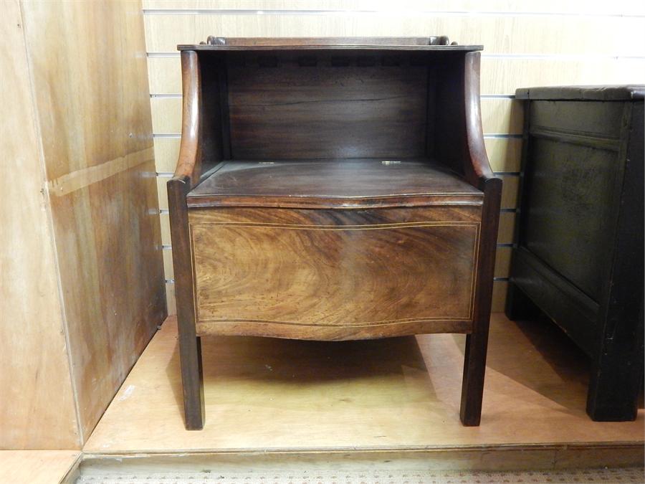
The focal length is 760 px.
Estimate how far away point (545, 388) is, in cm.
159.7
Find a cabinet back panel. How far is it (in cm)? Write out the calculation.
Pixel: (327, 109)
Edges: (229, 109), (426, 109)
Size in pixels = 426 - 229 = 197 px
Actual size ≈ 45.0 cm
Depth = focal length * actual size / size in pixels = 760 * 45.0 / 197 = 173.6 cm
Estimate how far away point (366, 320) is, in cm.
135.7
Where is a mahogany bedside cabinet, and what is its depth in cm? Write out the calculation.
Pixel: (331, 197)
Edges: (179, 157), (494, 240)
Size in pixels = sqrt((494 - 179)^2 + (240 - 157)^2) = 326 px
Actual size ≈ 59.1 cm
Depth = focal length * actual size / size in pixels = 760 * 59.1 / 326 = 137.8 cm
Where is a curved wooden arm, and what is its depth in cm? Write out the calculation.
Pixel: (190, 120)
Edges: (190, 185), (191, 50)
Size in pixels = sqrt((191 - 190)^2 + (185 - 50)^2) = 135 px
Actual size ≈ 24.7 cm
Depth = focal length * actual size / size in pixels = 760 * 24.7 / 135 = 139.1 cm
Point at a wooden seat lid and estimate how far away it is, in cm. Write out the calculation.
Pixel: (331, 185)
Edges: (198, 185), (481, 193)
Size in pixels = sqrt((481 - 198)^2 + (193 - 185)^2) = 283 px
Actual size ≈ 51.8 cm
Depth = focal length * actual size / size in pixels = 760 * 51.8 / 283 = 139.1 cm
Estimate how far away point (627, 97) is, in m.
1.347
